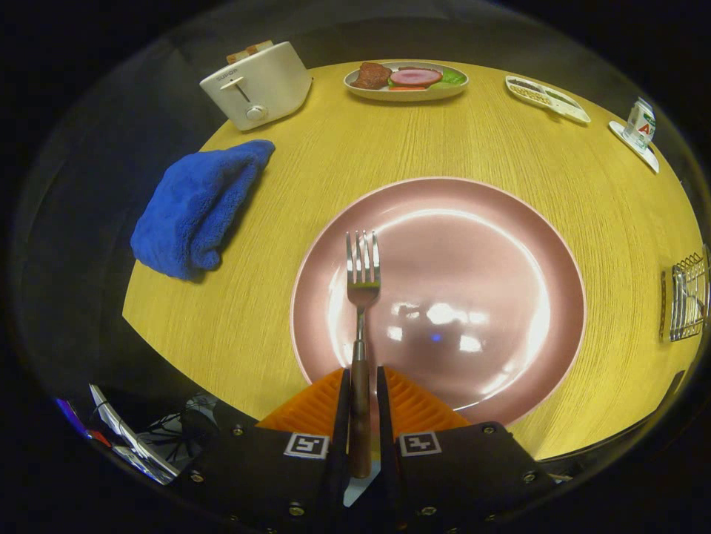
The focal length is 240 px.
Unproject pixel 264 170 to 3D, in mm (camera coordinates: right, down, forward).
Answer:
(-110, -132, 251)

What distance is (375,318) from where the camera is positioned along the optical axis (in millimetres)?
163

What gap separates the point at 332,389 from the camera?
11.4 cm

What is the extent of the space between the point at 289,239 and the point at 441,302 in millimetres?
141

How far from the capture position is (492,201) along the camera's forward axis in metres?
0.151

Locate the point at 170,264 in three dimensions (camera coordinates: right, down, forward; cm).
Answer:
(-17.8, -0.4, 17.8)

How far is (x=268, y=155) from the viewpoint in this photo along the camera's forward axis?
248mm

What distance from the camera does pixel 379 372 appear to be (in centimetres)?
13.3

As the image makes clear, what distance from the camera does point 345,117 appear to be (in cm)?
26.1

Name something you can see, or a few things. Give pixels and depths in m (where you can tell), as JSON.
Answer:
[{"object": "fork", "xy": [362, 297], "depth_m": 0.162}, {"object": "cutlery holder", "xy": [689, 297]}, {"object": "pink plate", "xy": [478, 222], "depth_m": 0.164}]

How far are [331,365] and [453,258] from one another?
0.403 feet

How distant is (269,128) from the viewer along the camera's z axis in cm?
29.2

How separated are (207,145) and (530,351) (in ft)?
1.882

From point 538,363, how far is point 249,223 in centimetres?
29.0

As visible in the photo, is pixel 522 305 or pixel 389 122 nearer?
pixel 522 305

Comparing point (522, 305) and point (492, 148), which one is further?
point (492, 148)

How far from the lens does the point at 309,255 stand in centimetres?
15.9

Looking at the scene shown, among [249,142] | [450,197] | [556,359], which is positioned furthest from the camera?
[249,142]
